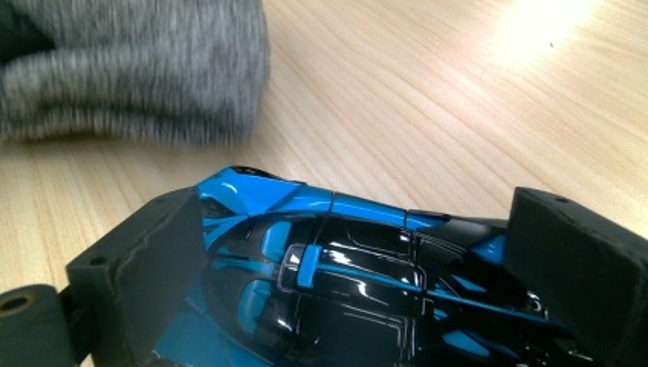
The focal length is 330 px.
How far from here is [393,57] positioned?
0.625 feet

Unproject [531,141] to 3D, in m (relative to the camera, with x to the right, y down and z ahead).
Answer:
(0.097, -0.020, 0.153)

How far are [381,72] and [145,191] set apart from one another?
0.13m

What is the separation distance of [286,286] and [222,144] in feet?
0.28

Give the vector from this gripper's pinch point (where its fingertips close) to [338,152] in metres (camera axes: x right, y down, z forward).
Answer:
(-0.002, -0.023, 0.038)

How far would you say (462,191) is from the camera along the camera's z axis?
138 millimetres

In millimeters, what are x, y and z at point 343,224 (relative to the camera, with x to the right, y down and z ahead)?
(6, 11, 95)

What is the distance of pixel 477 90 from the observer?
0.17 meters

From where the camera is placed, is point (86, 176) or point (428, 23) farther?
point (428, 23)

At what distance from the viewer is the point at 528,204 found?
79 mm

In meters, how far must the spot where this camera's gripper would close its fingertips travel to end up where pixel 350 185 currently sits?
0.03

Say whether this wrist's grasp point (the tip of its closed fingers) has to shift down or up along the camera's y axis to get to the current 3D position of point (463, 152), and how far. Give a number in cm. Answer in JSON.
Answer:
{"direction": "up", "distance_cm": 2.3}

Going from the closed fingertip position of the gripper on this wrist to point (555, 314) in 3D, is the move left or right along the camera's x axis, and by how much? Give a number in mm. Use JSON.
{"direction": "right", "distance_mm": 41}

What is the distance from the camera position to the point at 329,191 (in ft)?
0.35

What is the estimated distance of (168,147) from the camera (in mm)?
151

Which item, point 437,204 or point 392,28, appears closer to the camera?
point 437,204

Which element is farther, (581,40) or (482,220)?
(581,40)

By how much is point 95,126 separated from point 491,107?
181 mm

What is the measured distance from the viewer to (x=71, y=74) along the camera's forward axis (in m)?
0.12

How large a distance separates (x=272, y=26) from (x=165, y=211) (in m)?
0.17

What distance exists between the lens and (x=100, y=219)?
13.0 centimetres

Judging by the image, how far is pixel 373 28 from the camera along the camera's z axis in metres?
0.21

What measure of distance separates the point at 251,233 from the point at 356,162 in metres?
0.07

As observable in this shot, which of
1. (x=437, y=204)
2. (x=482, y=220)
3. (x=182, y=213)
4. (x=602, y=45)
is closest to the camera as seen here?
(x=182, y=213)

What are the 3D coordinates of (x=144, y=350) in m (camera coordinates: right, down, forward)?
(-0.034, 0.031, 0.062)

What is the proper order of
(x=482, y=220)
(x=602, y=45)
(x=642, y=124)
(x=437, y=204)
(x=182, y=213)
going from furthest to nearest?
1. (x=602, y=45)
2. (x=642, y=124)
3. (x=437, y=204)
4. (x=482, y=220)
5. (x=182, y=213)

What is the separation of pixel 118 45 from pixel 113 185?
5.7cm
